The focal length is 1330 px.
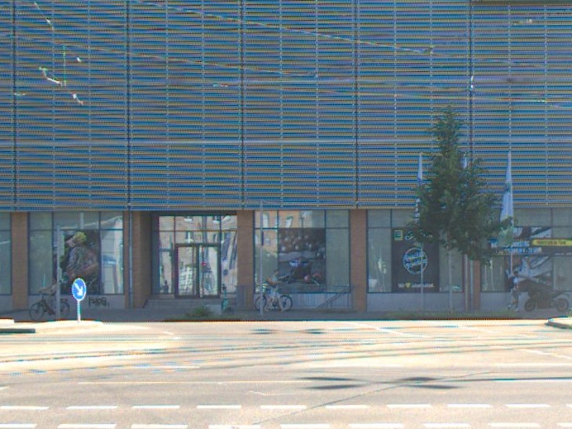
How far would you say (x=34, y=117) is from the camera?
6480 cm

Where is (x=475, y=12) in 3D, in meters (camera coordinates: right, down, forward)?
(8.86, -9.03, 62.36)

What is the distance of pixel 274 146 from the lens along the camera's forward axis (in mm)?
63349

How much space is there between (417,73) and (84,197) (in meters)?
16.6

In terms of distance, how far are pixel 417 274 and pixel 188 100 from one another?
43.4 ft

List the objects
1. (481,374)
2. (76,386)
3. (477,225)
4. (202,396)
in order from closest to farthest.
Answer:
(202,396) → (76,386) → (481,374) → (477,225)

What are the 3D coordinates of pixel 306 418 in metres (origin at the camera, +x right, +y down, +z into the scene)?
(0.20, 1.99, 13.64)

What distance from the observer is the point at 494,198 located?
174 ft

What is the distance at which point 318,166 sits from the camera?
63015mm

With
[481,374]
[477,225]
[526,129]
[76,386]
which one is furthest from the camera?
[526,129]

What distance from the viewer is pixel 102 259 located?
2550 inches

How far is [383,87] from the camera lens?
2471 inches

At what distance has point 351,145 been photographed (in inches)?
2476

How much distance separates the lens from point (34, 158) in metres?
64.7

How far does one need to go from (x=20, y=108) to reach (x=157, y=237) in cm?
863

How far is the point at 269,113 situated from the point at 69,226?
10931 millimetres

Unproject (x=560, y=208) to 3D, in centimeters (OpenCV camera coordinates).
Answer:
(1292, -30, 6206)

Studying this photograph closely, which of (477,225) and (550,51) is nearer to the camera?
(477,225)

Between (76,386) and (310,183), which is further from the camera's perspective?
(310,183)

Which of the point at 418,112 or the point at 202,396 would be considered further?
the point at 418,112

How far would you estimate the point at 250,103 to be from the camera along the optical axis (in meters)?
63.6

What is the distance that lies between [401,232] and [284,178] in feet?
19.6

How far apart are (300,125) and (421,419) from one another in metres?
50.1
